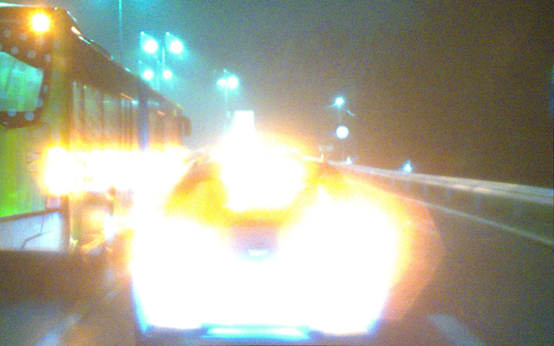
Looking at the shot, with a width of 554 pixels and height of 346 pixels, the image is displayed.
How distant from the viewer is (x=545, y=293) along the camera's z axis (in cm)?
1106

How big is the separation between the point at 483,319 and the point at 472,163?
3457 cm

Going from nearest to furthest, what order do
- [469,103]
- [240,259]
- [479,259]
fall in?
1. [240,259]
2. [479,259]
3. [469,103]

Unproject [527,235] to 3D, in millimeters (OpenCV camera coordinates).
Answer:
(4757, 1236, 18630)

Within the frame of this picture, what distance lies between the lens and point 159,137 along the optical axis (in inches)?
735

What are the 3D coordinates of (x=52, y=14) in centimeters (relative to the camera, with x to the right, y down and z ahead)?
(-238, -165, 1056)

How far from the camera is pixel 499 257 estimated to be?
48.5 ft

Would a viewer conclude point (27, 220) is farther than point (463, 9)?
No

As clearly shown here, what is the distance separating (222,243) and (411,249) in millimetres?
9758

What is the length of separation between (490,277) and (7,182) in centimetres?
595

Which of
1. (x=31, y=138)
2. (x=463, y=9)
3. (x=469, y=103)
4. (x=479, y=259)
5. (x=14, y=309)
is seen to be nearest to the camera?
(x=14, y=309)

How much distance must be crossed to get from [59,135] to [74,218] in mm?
902

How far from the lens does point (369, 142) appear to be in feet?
220

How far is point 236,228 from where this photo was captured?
6259mm

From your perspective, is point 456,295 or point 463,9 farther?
point 463,9

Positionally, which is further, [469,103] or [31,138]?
[469,103]

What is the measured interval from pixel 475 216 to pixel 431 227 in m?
4.13

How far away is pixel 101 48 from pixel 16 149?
134 inches

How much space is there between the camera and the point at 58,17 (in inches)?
413

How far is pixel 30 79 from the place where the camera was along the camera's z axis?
1045 cm

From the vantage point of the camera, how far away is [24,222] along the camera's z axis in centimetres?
1051

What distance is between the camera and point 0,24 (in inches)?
412

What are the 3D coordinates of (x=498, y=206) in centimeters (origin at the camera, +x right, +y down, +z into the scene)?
(614, 102, 2712)
